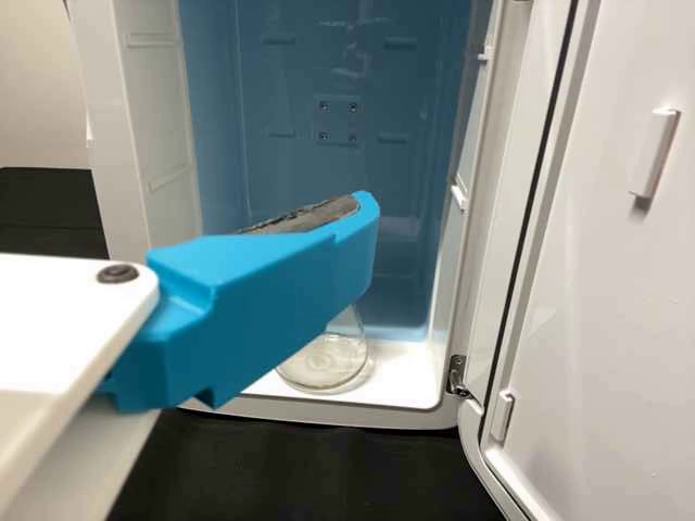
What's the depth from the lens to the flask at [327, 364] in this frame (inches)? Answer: 15.2 inches
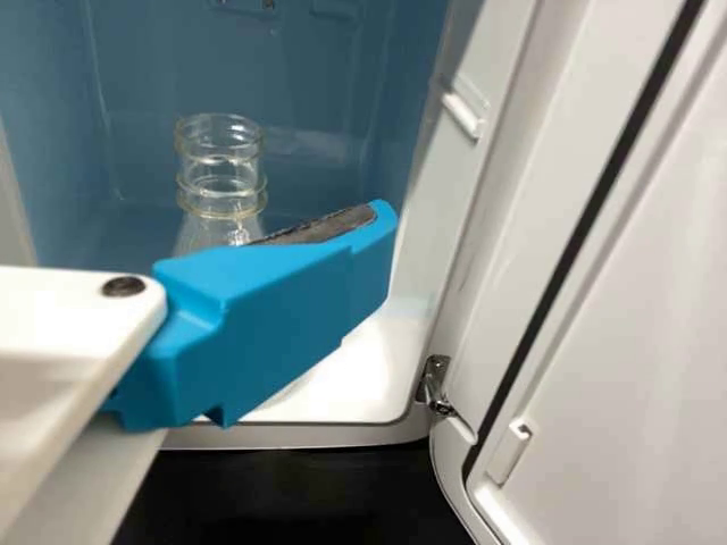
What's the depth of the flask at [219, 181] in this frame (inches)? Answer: 8.2 inches
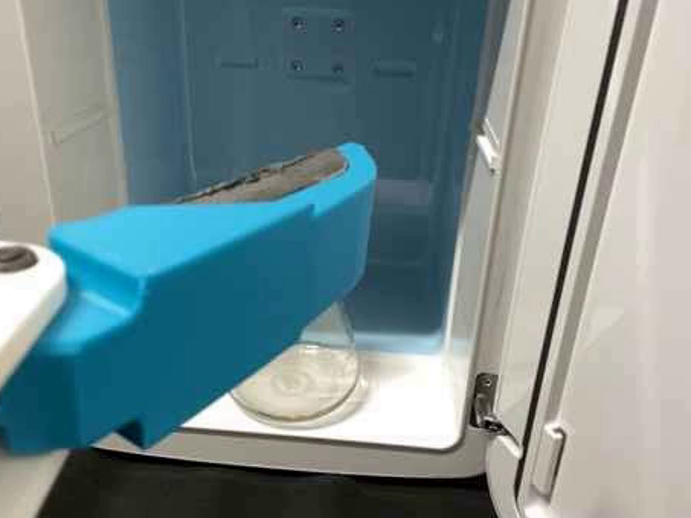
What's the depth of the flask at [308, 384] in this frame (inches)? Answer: 15.2 inches
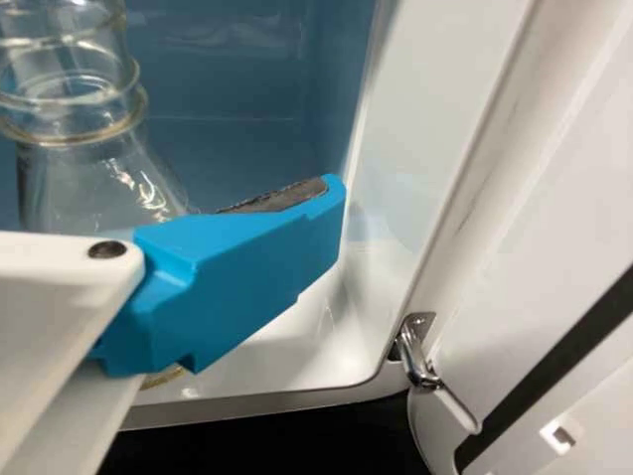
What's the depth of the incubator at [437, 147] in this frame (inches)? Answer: 4.6 inches
